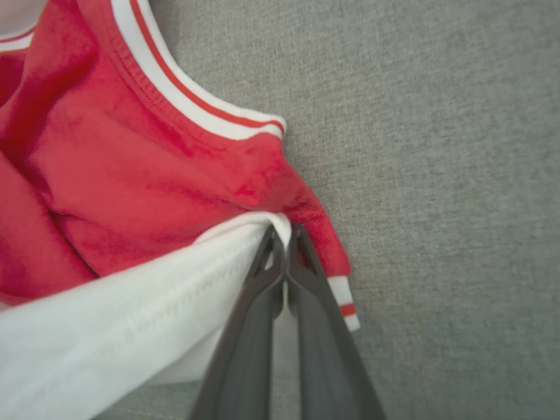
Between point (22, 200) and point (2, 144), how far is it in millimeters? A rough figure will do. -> 39 mm
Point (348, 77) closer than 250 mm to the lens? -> Yep
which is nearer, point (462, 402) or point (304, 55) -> Point (462, 402)
